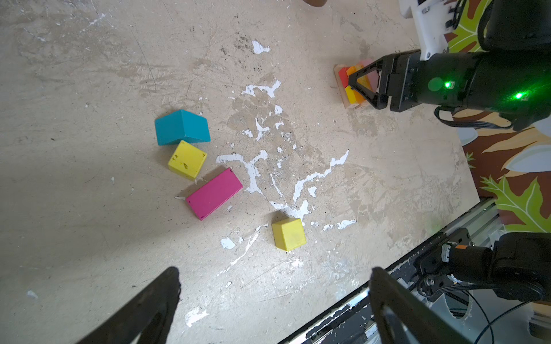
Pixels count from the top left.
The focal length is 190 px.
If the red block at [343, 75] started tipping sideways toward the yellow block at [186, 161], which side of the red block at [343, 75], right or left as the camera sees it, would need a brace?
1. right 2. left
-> 2.
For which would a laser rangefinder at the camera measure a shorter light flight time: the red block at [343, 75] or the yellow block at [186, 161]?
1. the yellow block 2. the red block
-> 1.
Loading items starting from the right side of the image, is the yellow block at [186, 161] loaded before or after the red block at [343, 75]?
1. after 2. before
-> 1.
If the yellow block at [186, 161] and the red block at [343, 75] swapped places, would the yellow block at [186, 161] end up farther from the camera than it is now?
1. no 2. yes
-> 2.
